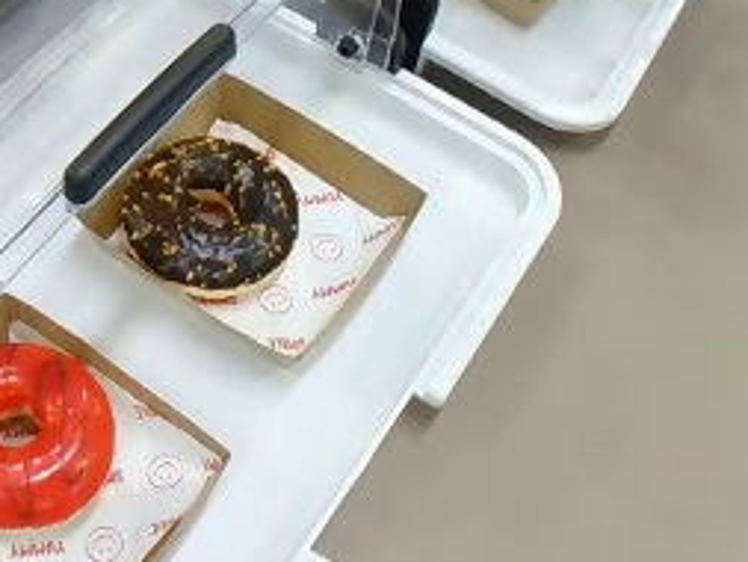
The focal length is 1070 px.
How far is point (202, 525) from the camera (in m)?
0.49
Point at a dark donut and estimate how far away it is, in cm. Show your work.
Pixel: (211, 217)
Edge pixels: (122, 214), (297, 214)
Size in the image = 297 - 122 = 175 px
Physical size ≈ 9.1 cm
Depth = focal length · physical size / size in the image = 1070 · 9.1 / 175 = 55.6 cm
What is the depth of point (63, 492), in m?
0.46
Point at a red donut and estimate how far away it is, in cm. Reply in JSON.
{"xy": [13, 424], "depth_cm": 47.7}
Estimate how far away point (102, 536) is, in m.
0.48
